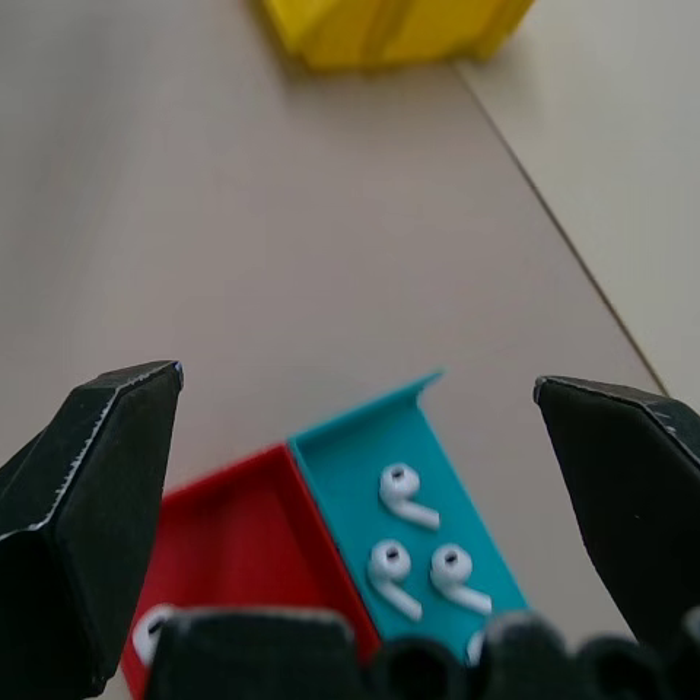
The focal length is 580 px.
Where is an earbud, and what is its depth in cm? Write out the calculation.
Pixel: (400, 481)
Endpoints: (388, 466), (420, 525)
Span in pixels = sqrt((420 - 388)^2 + (525 - 466)^2) = 67 px
Actual span: about 2.4 cm
Depth = focal length * actual span / span in pixels = 580 * 2.4 / 67 = 20.8 cm
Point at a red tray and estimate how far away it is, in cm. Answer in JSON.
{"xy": [241, 535], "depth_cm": 18.9}
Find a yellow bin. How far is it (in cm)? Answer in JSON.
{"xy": [336, 35], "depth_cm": 28.1}
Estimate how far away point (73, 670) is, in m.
0.063
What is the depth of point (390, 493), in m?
0.207
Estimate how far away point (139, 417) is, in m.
0.079
